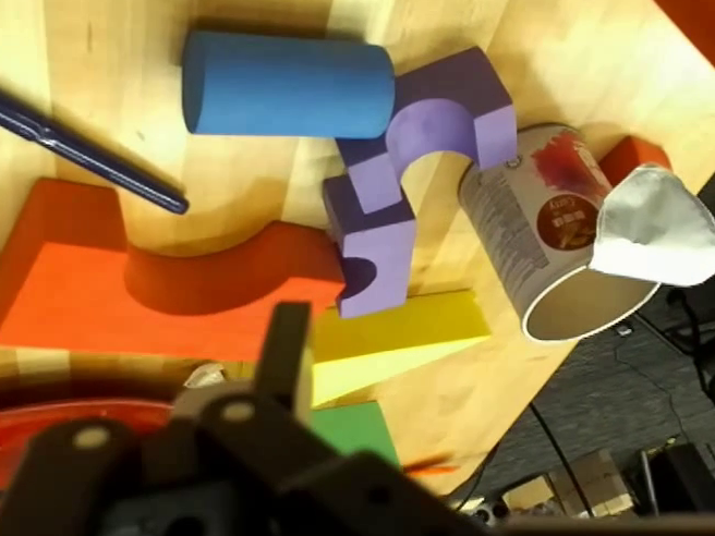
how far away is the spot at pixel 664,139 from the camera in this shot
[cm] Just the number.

44.9

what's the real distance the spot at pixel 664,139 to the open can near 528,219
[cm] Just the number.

12.3

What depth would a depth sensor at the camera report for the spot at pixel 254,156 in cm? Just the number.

36.7

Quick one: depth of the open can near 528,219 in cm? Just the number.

38.5

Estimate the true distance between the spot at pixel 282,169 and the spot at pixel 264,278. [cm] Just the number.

5.8

